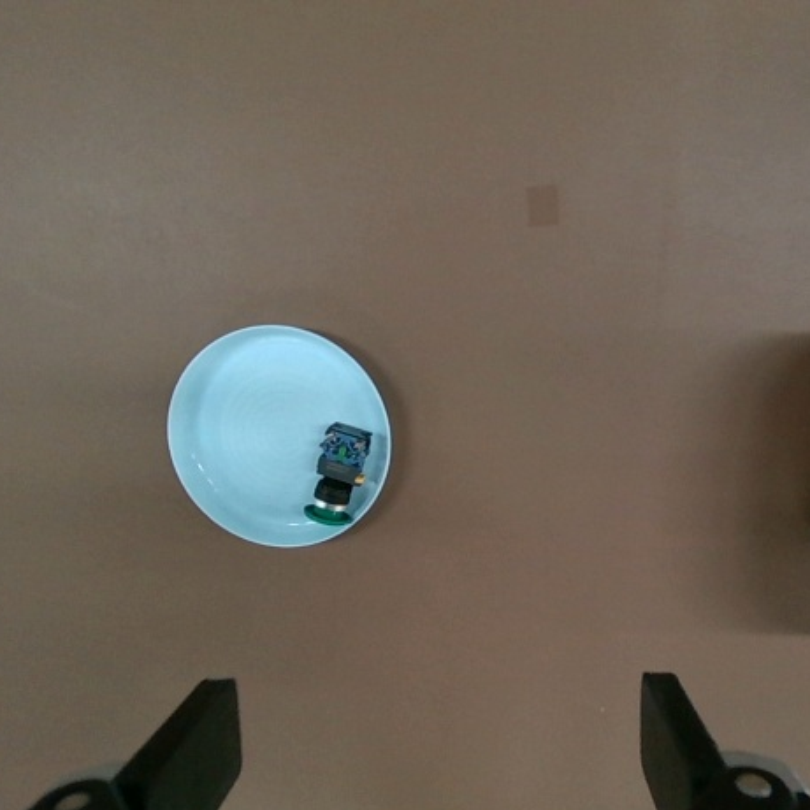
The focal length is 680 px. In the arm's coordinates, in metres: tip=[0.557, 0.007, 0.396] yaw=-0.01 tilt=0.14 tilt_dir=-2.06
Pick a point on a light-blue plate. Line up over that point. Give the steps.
Light-blue plate: at (257, 399)
Spot straight below the gripper: (505, 402)
Error right in the image ≈ -0.206 m
Error up in the image ≈ 0.006 m
Image right, in the arm's axes = (cos(yaw), sin(yaw)) = (cos(-0.01), sin(-0.01)) = (1.000, -0.010)
Image up, in the arm's axes = (-sin(yaw), cos(yaw)) = (0.010, 1.000)
Move = error right × image right + error up × image up = -0.206 × (1.000, -0.010) + 0.006 × (0.010, 1.000) = (-0.206, 0.008) m
Goal = tip + move = (0.557, 0.007) + (-0.206, 0.008) = (0.351, 0.015) m
Distance to move = √((-0.206)² + 0.008²) = 0.206 m
Lined up before the move (within 0.02 m)? 0.206 ≥ 0.02, so no
